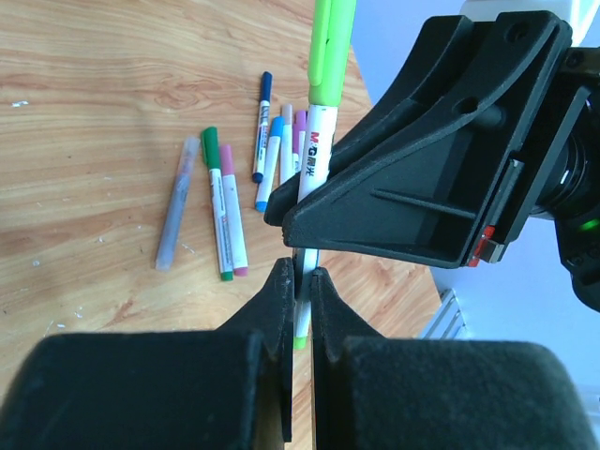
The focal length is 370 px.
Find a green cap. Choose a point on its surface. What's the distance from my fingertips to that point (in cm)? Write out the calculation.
Where the fingertips would meet: pixel (303, 273), depth: about 14.9 cm
Green cap: pixel (328, 47), depth: about 11.4 cm
Ahead = object depth - fingertip depth = 11.4 - 14.9 = -3.5 cm
Right of the fingertips: about 0.8 cm
Down from the fingertips: about -7.5 cm
Distance = sqrt(ahead^2 + right^2 + down^2) = sqrt((-3.5)^2 + 0.8^2 + (-7.5)^2) = 8.3 cm
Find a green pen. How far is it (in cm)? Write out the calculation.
Pixel: (209, 136)
Edge pixels: (208, 128), (226, 280)
Span in the image = sqrt((226 - 208)^2 + (280 - 128)^2) = 153 px
True span: about 13.9 cm
Distance from the camera = focal length * true span / span in the image = 370 * 13.9 / 153 = 33.6 cm
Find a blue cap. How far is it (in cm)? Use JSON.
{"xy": [267, 79], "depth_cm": 41.6}
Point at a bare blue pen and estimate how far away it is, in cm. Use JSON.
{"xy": [190, 149], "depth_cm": 30.9}
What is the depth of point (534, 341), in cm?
64.5
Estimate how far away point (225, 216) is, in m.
0.322
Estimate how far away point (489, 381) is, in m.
0.032
